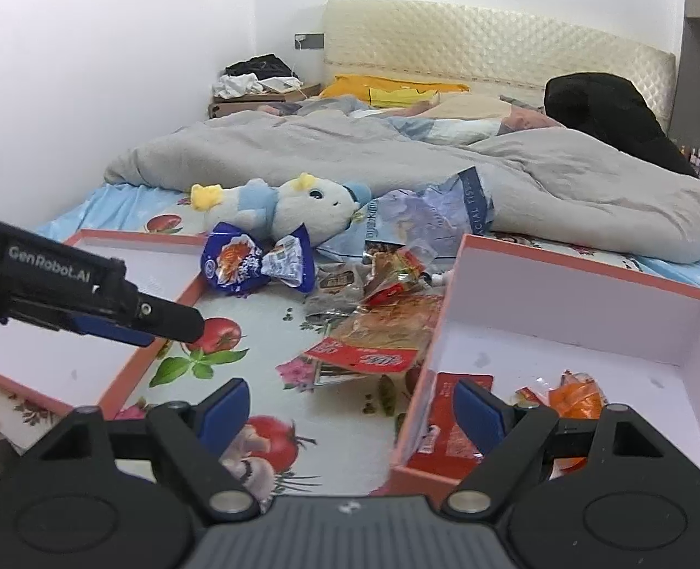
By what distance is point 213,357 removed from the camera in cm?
42.3

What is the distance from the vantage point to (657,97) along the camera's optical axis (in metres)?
1.407

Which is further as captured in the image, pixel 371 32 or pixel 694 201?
pixel 371 32

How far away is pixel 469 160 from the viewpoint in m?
0.838

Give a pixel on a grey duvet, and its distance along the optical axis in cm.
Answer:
(400, 157), 79.2 cm

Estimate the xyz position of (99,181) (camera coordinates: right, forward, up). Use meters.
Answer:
(-0.920, 1.256, 0.381)

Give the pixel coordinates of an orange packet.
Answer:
(575, 398)

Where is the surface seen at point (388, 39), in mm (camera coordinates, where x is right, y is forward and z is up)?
(187, 1727, 1202)

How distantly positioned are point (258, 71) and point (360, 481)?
2055 millimetres

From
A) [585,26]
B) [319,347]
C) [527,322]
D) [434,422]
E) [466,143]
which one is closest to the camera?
[434,422]

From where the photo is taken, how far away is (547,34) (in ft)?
4.854

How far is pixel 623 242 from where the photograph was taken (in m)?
0.611

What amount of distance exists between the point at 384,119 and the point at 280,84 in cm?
105.3

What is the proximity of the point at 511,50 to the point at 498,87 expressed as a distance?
20.7 cm

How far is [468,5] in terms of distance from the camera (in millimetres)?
1584

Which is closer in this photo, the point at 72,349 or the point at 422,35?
the point at 72,349

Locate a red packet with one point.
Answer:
(449, 420)

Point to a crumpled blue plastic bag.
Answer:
[428,201]

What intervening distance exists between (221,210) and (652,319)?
0.598 m

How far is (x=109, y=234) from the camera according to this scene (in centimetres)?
61.1

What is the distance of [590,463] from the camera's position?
0.198 ft
